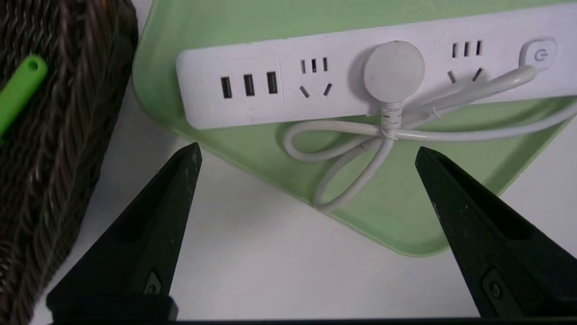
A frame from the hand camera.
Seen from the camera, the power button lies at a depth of 0.15 m.
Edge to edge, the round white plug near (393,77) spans 0.03 m.
